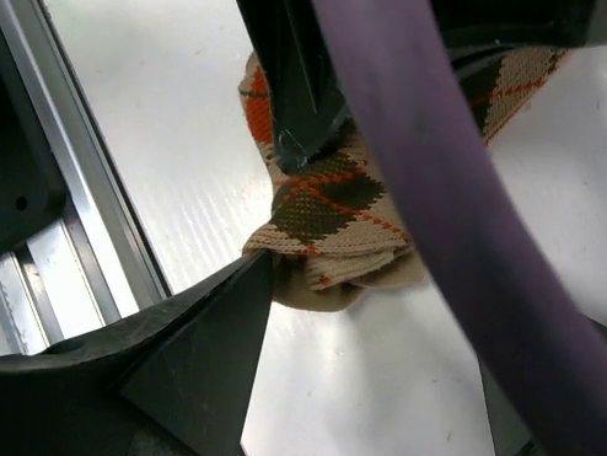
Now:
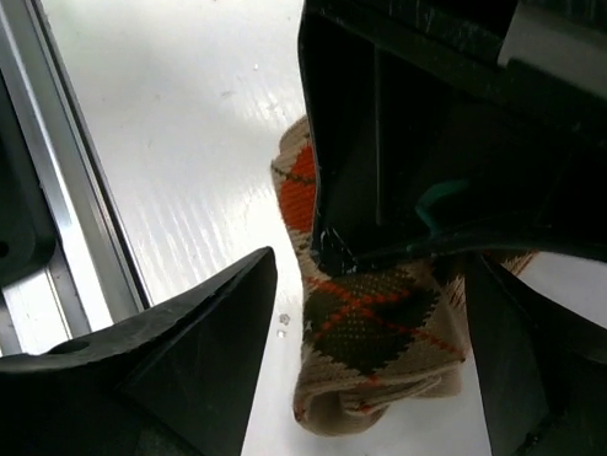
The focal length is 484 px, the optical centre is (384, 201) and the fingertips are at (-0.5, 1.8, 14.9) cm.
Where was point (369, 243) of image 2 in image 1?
[312, 133]
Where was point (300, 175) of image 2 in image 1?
[258, 90]
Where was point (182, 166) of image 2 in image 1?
[166, 119]
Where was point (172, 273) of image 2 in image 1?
[162, 211]
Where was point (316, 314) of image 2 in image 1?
[277, 202]
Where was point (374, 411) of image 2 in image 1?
[334, 284]
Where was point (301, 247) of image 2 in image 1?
[269, 157]
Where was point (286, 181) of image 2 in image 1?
[249, 99]
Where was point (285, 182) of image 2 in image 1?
[248, 100]
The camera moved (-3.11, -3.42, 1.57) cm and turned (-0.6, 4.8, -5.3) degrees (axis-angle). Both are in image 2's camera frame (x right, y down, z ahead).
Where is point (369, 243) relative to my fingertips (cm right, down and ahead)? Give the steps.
In image 1: (312, 133)
Lens distortion: small
Without the rotation = (312, 133) rotated by (0.6, -4.8, 5.3) degrees = (277, 118)
Shift in y = 118 − 243 = -125 px
Pixels from centre = 118 − 201 = -83 px
Depth = (focal length × move down − pixels from centre × move ahead) ÷ shift = (484 × (-3.42) − (-83) × 1.57) ÷ (-125) = (-1655.28 − (-130.31)) ÷ (-125) = -1524.97 ÷ (-125) = 12.2 cm
Right of the camera = (x − centre x) × depth ÷ focal length = (369 − 384) × 12.2 ÷ 484 = -0.4 cm
Down from the camera = (y − centre y) × depth ÷ focal length = (243 − 201) × 12.2 ÷ 484 = 1.1 cm
Offset = (right, down, depth) − fingertips = (-0.4, 1.1, 12.2) − (-0.5, 1.8, 14.9) = (0.1, -0.7, -2.7) cm
Between the fingers? no
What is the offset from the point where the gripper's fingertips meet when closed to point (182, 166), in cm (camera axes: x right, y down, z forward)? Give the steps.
In image 1: (166, 119)
Lens distortion: small
Without the rotation = (166, 119) rotated by (0.6, -4.8, 5.3) degrees = (124, 88)
Shift in y = 88 − 166 = -78 px
Pixels from centre = 88 − 201 = -113 px
Depth = (focal length × move down − pixels from centre × move ahead) ÷ shift = (484 × (-3.42) − (-113) × 1.57) ÷ (-78) = (-1655.28 − (-177.41)) ÷ (-78) = -1477.87 ÷ (-78) = 18.9 cm
Right of the camera = (x − centre x) × depth ÷ focal length = (182 − 384) × 18.9 ÷ 484 = -7.9 cm
Down from the camera = (y − centre y) × depth ÷ focal length = (166 − 201) × 18.9 ÷ 484 = -1.4 cm
Offset = (right, down, depth) − fingertips = (-7.9, -1.4, 18.9) − (-0.5, 1.8, 14.9) = (-7.4, -3.2, 4.0) cm
Between the fingers? no
